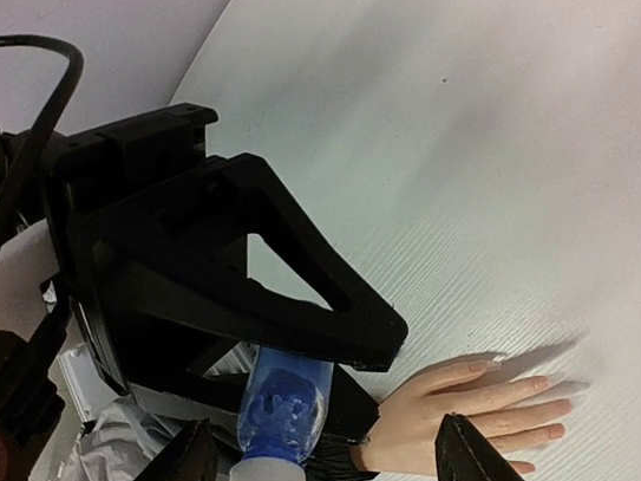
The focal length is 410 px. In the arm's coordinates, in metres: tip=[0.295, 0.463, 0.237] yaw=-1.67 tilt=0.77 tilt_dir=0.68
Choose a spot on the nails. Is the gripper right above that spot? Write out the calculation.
Nails: pixel (483, 364)
Spot straight below the gripper: (324, 441)
Gap right in the image ≈ -0.009 m (as if seen from straight overhead; perspective puts the point's pixel right of the landing spot)
Gap up in the image ≈ -0.037 m (as if seen from straight overhead; perspective puts the point's pixel above the landing spot)
Image right, in the arm's axes = (cos(yaw), sin(yaw)) = (cos(-1.67), sin(-1.67)) = (-0.099, -0.995)
Image up, in the arm's axes = (-sin(yaw), cos(yaw)) = (0.995, -0.099)
Move = gap right × image right + gap up × image up = -0.009 × (-0.099, -0.995) + (-0.037) × (0.995, -0.099) = (-0.036, 0.013) m
Goal = tip + move = (0.295, 0.463) + (-0.036, 0.013) = (0.259, 0.476) m
Length of the move = √((-0.036)² + 0.013²) = 0.038 m
Lined up (within 0.02 m)? 0.038 ≥ 0.02, so no
